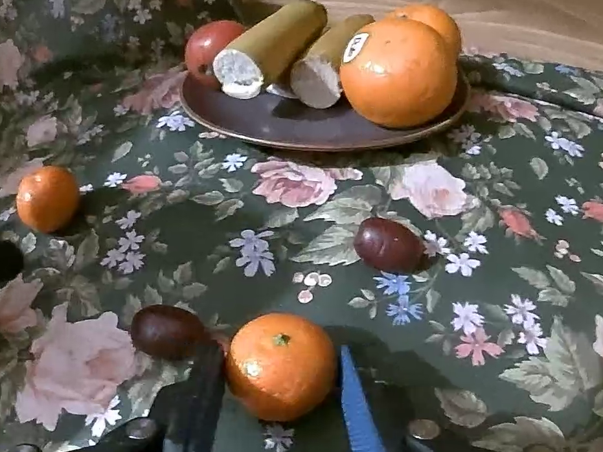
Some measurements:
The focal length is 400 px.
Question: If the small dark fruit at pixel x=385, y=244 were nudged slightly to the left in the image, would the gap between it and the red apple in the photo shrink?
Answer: yes

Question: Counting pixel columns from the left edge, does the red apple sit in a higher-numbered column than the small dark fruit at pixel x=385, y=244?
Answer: no

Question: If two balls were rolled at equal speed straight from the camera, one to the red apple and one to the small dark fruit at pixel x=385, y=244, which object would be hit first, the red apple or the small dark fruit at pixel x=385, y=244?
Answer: the small dark fruit

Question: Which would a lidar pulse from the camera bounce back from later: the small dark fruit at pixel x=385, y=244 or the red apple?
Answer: the red apple

